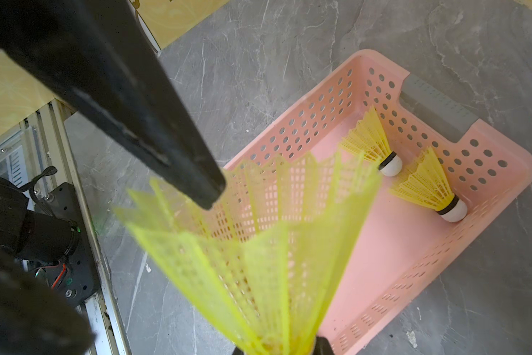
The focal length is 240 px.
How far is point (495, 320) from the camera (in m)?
0.251
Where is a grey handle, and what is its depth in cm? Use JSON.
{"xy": [432, 106], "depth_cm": 25.5}
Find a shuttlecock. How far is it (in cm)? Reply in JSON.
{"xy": [365, 141], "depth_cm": 29.0}
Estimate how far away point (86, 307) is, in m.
0.349
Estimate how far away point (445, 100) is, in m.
0.246
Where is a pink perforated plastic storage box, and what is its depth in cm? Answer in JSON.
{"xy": [408, 245], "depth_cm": 28.6}
